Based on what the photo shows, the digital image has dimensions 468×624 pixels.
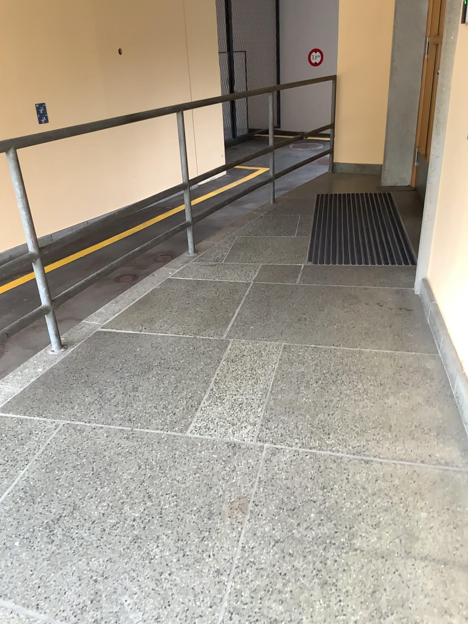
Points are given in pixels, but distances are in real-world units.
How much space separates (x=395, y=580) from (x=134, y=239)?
2.10 meters

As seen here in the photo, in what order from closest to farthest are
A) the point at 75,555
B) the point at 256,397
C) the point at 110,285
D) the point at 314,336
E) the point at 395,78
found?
the point at 75,555
the point at 256,397
the point at 314,336
the point at 110,285
the point at 395,78

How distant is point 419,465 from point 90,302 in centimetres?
165

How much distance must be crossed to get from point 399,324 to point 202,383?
1.00 m

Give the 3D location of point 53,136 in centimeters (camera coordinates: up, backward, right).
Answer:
(72, -220, -76)

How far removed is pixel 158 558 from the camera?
4.50 ft

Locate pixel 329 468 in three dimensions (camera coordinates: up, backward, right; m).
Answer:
(-0.51, -1.63, 0.30)

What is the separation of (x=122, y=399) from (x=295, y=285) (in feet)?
4.28

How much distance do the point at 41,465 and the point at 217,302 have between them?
133 centimetres

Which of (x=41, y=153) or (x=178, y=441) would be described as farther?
(x=41, y=153)

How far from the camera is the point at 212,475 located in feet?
5.36

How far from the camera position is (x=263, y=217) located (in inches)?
163

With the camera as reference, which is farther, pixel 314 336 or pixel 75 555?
pixel 314 336

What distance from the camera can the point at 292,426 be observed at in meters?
1.83

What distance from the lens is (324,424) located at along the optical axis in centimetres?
183

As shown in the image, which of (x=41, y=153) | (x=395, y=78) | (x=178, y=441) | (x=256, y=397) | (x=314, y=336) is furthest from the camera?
(x=395, y=78)

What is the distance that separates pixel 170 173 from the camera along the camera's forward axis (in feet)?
10.3

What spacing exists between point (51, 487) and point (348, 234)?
2725mm

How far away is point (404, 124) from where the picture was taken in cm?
450

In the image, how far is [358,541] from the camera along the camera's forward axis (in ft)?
4.55

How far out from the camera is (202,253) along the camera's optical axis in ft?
11.4

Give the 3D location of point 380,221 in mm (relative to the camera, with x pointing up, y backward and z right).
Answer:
(635, -3938, 1122)

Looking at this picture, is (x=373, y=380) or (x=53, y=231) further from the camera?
(x=53, y=231)
